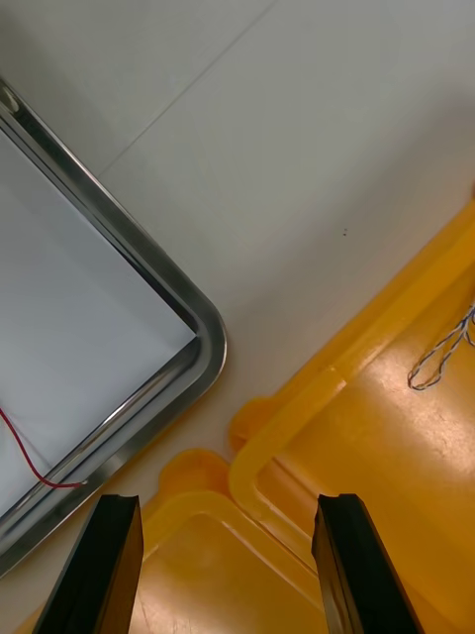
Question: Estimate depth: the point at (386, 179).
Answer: The range from the camera to the point at (386, 179) is 27.0 cm.

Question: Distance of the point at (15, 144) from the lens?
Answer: The camera sees the point at (15, 144) at a depth of 23.9 cm.

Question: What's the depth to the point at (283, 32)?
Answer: Looking through the camera, the point at (283, 32) is about 25.0 cm away.

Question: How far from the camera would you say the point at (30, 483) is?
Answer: The picture puts the point at (30, 483) at a depth of 27.0 cm.

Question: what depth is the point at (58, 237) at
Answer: The point at (58, 237) is at a depth of 25.0 cm.

